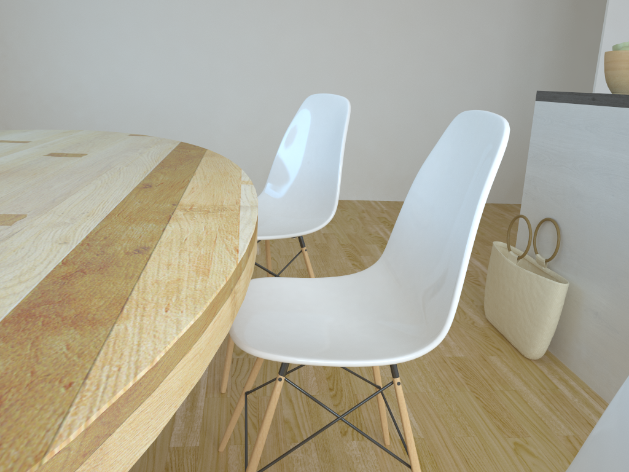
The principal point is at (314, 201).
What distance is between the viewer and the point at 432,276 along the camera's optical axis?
110 centimetres

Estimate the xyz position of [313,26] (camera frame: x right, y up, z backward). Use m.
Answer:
(-0.01, 1.34, -4.16)

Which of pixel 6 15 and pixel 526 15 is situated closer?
pixel 6 15

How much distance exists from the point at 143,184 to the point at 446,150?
0.64 metres

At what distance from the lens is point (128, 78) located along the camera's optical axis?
4.07 meters

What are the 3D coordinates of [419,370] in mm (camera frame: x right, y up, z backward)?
(359, -574, -1851)

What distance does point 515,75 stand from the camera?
14.6ft

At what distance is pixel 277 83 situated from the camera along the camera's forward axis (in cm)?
422

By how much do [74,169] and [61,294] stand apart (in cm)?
72

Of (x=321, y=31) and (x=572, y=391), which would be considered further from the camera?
(x=321, y=31)

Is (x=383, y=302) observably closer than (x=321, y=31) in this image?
Yes

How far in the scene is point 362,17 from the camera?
165 inches

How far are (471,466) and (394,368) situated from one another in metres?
0.55

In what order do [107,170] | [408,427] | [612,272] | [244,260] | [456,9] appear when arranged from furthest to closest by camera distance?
[456,9]
[612,272]
[107,170]
[408,427]
[244,260]

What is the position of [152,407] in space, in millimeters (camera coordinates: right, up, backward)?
(-124, -157, -415)

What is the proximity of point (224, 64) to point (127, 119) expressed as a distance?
85 centimetres

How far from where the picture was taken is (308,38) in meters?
4.17

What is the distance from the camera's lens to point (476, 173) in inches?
41.1

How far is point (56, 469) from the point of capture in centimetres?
31

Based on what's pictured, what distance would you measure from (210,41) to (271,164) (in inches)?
40.8

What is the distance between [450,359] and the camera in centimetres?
193

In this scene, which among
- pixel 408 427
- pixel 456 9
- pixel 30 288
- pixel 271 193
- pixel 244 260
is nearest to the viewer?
pixel 30 288

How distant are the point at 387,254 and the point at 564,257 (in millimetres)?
962
